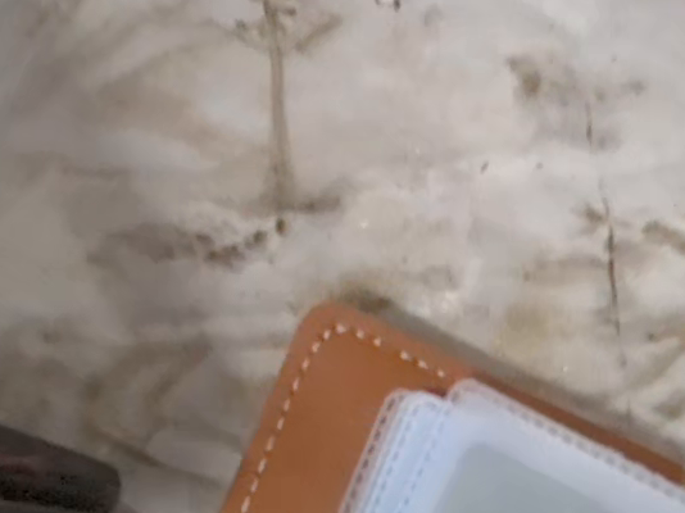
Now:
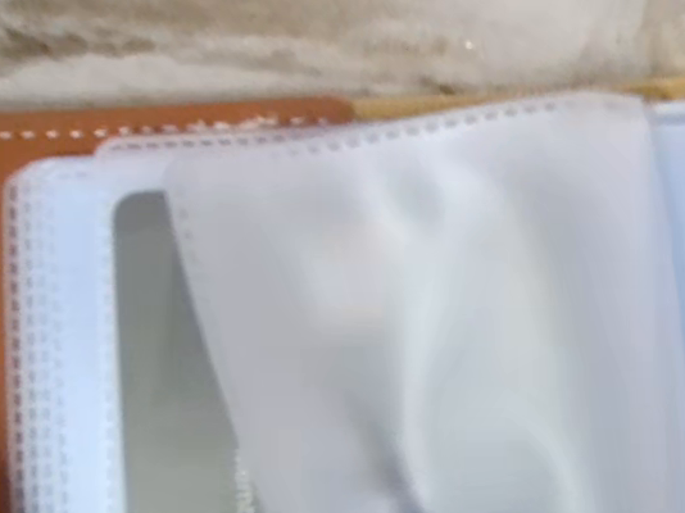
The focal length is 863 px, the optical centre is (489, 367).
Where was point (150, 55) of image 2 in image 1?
out of view
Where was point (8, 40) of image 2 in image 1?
out of view
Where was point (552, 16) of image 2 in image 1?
out of view
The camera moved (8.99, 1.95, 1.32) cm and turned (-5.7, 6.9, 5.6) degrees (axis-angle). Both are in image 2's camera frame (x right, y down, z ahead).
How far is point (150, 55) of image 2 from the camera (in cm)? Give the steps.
Match in image 1: out of view, so can't triangulate
Depth: about 10.8 cm
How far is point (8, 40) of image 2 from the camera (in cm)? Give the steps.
Match in image 1: out of view, so can't triangulate
Depth: about 10.8 cm
